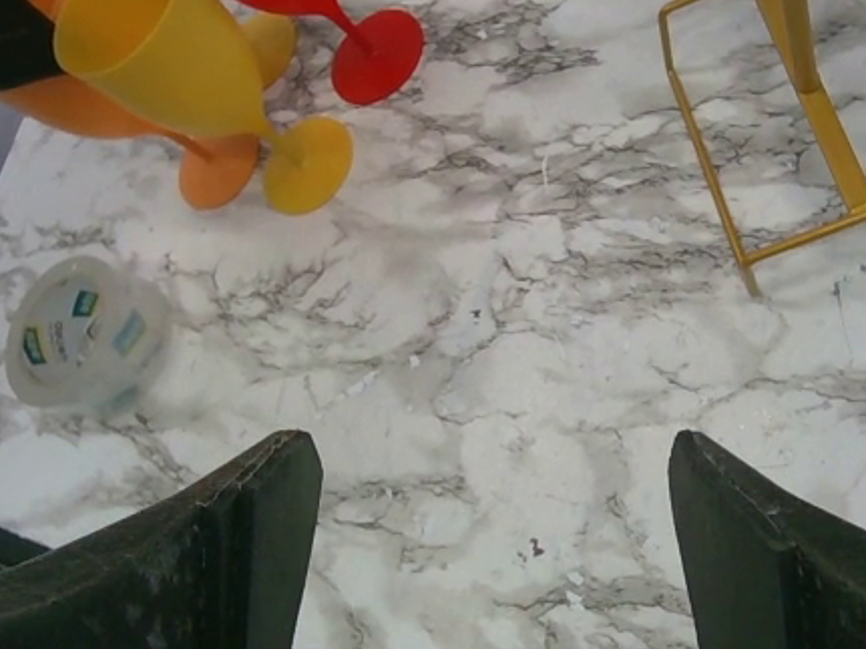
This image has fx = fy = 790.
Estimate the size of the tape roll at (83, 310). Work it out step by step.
Actual span ≈ 9.8 cm
Opposite edges: (55, 405), (117, 270)
Apparent span = √((117 − 55)² + (405 − 270)²) = 149 px
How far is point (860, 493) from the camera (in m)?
0.351
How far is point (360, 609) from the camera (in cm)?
43.4
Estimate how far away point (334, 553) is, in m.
0.450
